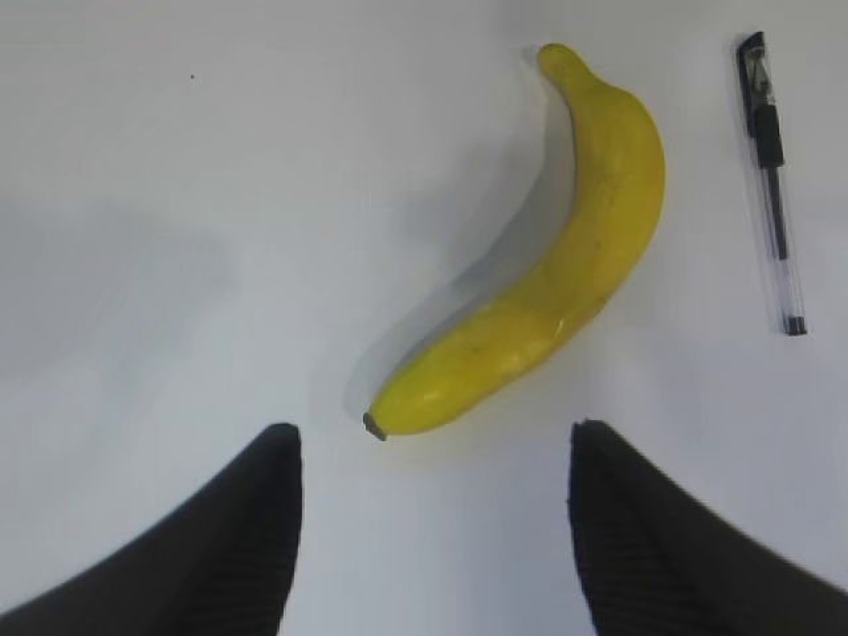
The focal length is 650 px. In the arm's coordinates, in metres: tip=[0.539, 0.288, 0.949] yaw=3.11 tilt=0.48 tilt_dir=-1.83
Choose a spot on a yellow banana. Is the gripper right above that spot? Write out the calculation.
Yellow banana: pixel (550, 273)
Going straight down, the gripper lands at: (389, 409)
Offset right in the picture ≈ 0.066 m
Offset up in the picture ≈ 0.057 m
Picture right, in the arm's axes = (cos(yaw), sin(yaw)) = (cos(3.11), sin(3.11)) = (-1.000, 0.032)
Picture up, in the arm's axes = (-sin(yaw), cos(yaw)) = (-0.032, -1.000)
Move = offset right × picture right + offset up × picture up = 0.066 × (-1.000, 0.032) + 0.057 × (-0.032, -1.000) = (-0.068, -0.055) m
Goal = tip + move = (0.539, 0.288) + (-0.068, -0.055) = (0.471, 0.233) m
Distance to move = √((-0.068)² + (-0.055)²) = 0.087 m
Lined up (within 0.02 m)? 0.087 ≥ 0.02, so no
